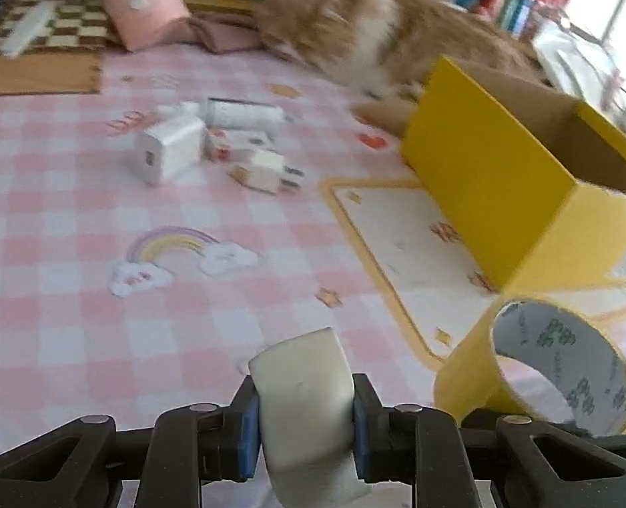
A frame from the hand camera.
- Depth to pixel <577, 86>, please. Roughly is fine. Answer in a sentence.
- Its depth is about 73 cm.
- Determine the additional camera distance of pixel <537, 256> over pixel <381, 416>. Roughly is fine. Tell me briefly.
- Something like 26 cm.
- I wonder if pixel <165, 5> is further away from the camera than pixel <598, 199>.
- Yes
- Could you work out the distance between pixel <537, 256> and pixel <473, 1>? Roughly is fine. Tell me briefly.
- Best guess: 70 cm.
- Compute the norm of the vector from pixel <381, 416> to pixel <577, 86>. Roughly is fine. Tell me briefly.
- Roughly 82 cm in a straight line.
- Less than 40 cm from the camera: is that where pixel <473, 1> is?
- No
